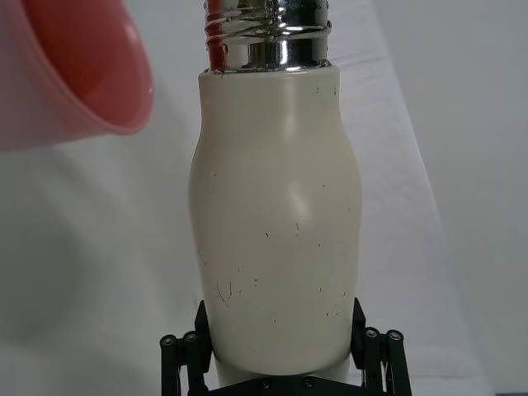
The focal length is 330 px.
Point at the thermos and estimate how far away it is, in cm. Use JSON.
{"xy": [275, 222], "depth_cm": 10.8}
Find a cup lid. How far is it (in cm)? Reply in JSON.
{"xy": [70, 70], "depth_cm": 14.7}
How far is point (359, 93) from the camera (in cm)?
58.3
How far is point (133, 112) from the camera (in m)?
0.14
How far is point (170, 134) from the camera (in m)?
0.34
